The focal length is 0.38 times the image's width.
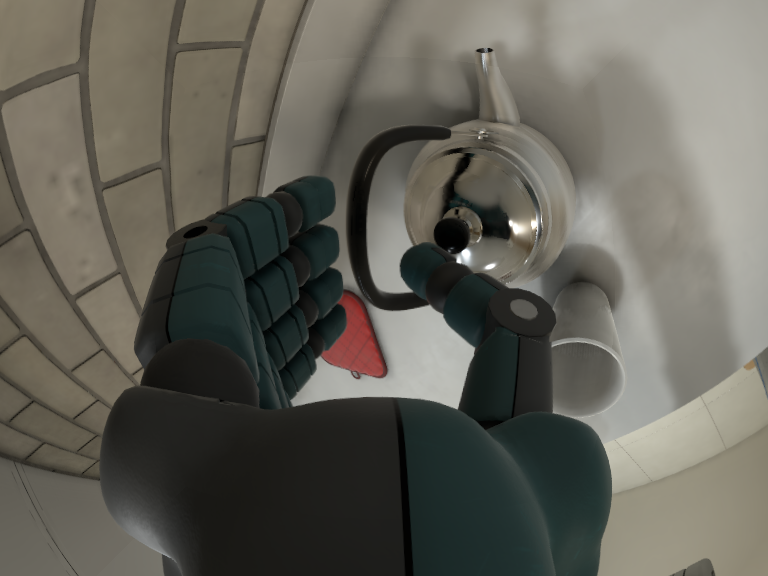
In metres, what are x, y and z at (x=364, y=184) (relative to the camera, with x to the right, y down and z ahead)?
(-0.011, -0.057, 0.155)

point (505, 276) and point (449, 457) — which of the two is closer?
point (449, 457)

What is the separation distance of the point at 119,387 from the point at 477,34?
0.650 m

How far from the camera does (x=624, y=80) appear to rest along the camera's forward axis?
144 mm

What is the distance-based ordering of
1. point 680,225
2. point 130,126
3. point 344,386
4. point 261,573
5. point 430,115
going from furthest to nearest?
point 344,386 > point 430,115 > point 680,225 > point 130,126 > point 261,573

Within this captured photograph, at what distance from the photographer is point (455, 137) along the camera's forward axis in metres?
0.194

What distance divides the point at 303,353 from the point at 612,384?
23.9 centimetres

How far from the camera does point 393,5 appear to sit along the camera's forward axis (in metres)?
0.215

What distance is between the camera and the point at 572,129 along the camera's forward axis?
19.7 centimetres

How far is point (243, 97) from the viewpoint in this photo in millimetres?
215

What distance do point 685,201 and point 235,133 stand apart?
436mm

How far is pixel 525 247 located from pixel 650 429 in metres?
1.859

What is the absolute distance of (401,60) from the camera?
0.250m

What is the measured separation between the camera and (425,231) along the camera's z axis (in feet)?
0.701

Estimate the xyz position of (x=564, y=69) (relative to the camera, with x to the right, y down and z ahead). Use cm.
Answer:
(15.8, -19.1, 17.2)

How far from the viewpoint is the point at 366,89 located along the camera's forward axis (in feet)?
0.950

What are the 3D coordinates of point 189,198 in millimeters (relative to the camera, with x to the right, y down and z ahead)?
(-203, -93, 250)

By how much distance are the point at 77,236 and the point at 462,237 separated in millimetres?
315

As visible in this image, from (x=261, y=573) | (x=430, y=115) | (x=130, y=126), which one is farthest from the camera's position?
(x=430, y=115)

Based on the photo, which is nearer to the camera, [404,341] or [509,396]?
[509,396]

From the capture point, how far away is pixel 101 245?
18.3 cm

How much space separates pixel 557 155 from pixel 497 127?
5.7 centimetres

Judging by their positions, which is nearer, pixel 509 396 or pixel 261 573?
pixel 261 573
